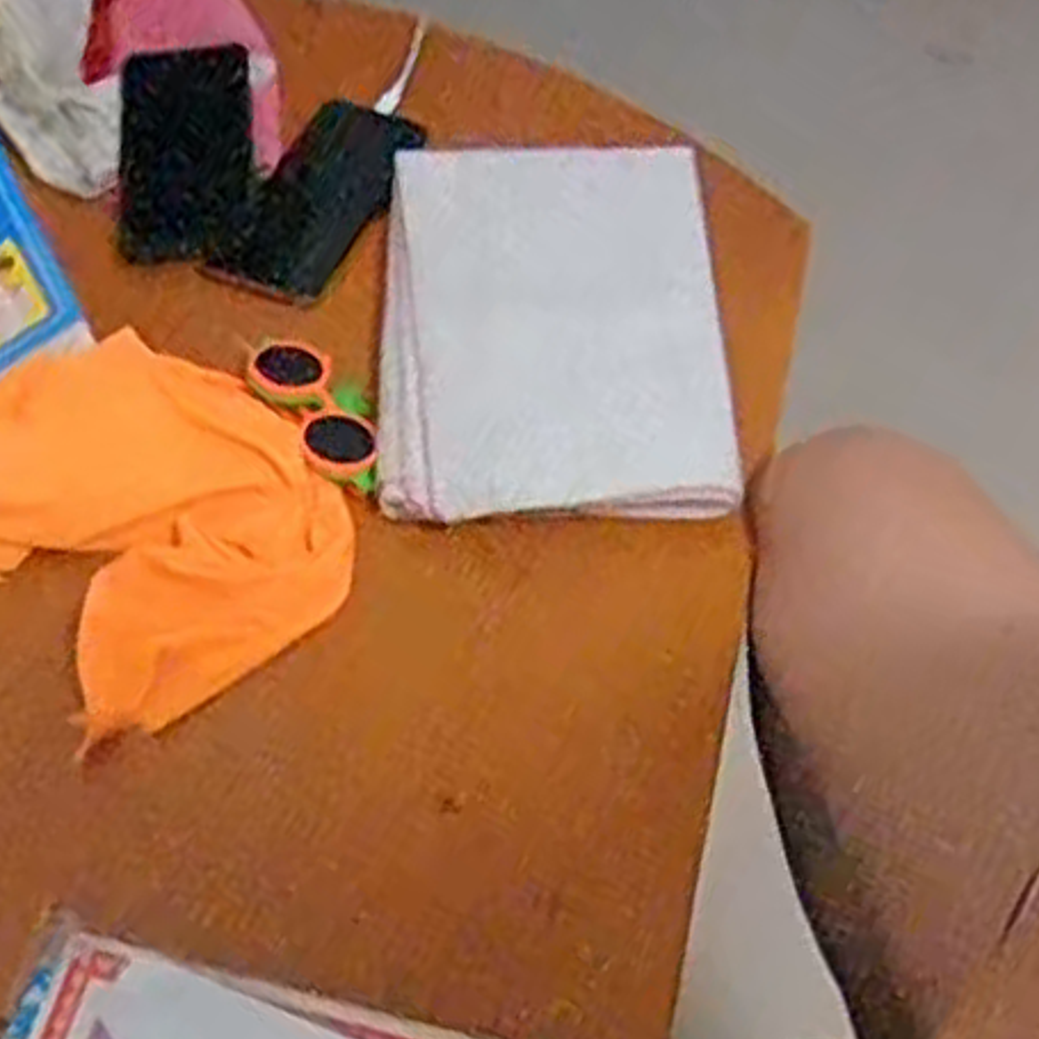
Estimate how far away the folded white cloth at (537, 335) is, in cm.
77.0
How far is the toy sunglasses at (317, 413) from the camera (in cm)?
75.1
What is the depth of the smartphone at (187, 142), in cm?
86.6
